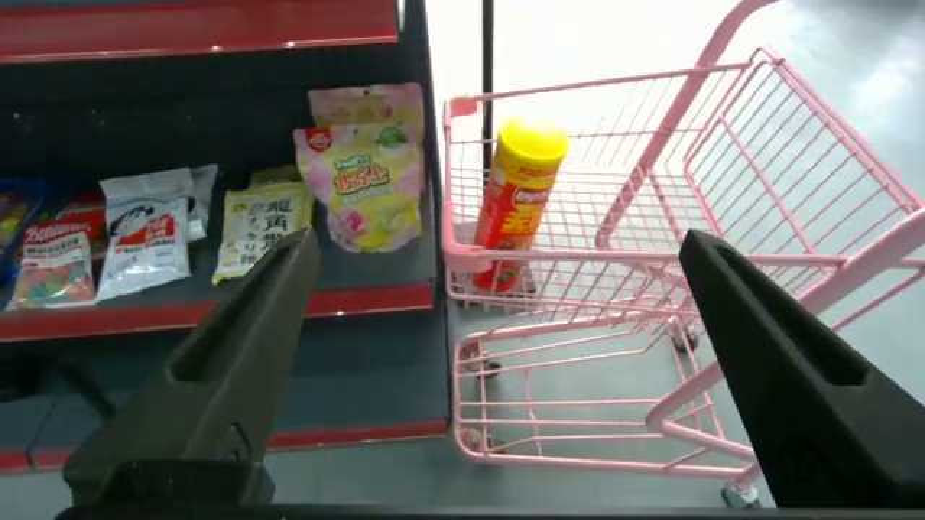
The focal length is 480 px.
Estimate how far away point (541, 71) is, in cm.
216.4
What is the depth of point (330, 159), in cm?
66.2
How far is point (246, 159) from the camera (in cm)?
86.3
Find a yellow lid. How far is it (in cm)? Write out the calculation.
Pixel: (535, 139)
Opposite edges: (498, 137), (567, 146)
Size in the image = √((567 - 498)² + (146 - 137)²) = 70 px
Actual size ≈ 6.5 cm
Distance = focal length × actual size / size in the image = 480 × 6.5 / 70 = 44.6 cm
